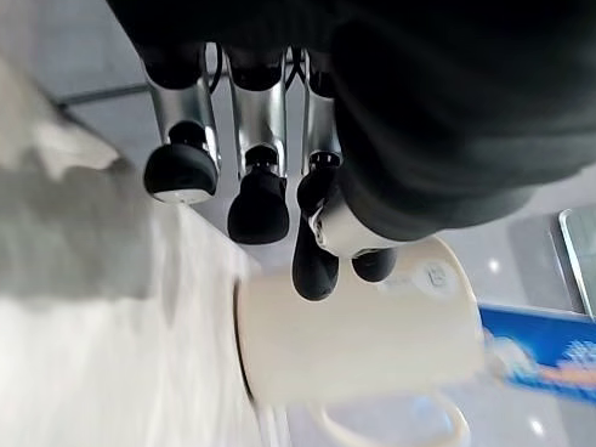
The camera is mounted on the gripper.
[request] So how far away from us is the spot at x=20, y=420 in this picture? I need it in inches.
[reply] 2.5
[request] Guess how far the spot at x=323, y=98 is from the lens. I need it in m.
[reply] 0.126
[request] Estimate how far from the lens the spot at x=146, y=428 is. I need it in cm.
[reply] 10.1
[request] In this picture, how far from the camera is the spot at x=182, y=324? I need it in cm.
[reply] 13.8
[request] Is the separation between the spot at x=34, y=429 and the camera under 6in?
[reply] yes
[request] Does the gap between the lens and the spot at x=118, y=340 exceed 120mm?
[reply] no
